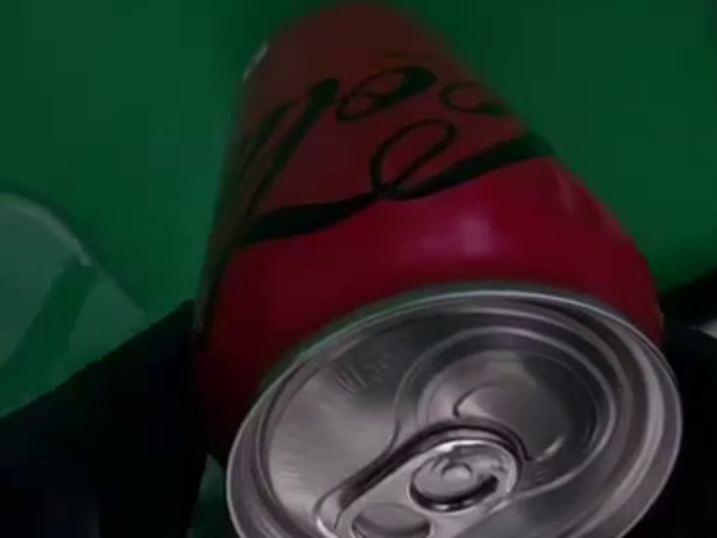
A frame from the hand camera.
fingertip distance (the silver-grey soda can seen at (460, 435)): 3cm
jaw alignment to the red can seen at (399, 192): 0cm to the left and 3cm up
